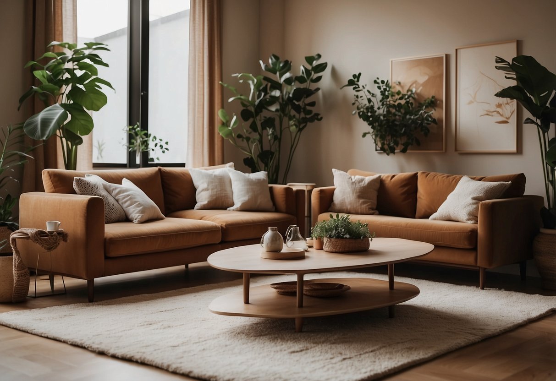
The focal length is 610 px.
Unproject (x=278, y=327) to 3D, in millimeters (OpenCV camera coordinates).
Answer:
(5, 746, 3295)

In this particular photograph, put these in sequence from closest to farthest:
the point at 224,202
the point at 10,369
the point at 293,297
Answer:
1. the point at 10,369
2. the point at 293,297
3. the point at 224,202

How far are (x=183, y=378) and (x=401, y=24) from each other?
4.45 meters

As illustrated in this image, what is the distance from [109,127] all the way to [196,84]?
1.07 meters

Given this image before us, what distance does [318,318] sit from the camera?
3496 millimetres

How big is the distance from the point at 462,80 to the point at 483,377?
3536mm

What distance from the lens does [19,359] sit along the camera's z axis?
278cm

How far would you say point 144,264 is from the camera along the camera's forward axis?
4.20 m

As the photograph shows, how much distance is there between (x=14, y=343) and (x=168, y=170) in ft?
8.57

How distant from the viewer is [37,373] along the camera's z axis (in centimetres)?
259

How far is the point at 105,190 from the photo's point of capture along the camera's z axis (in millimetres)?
4562

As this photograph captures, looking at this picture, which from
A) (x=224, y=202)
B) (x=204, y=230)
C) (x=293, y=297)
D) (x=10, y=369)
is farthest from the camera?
(x=224, y=202)

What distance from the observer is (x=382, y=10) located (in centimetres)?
609

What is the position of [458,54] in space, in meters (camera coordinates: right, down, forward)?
(1.64, -1.23, 5.51)

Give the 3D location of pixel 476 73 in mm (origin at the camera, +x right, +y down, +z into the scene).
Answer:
(1766, -1042, 5398)

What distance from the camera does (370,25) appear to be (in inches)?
243

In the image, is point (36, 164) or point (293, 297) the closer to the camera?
point (293, 297)

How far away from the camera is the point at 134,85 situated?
238 inches

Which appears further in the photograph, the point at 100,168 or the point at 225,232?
the point at 100,168

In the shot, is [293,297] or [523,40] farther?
[523,40]

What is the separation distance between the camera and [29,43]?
5008 mm

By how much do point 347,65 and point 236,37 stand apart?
138 centimetres

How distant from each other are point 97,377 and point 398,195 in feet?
11.5
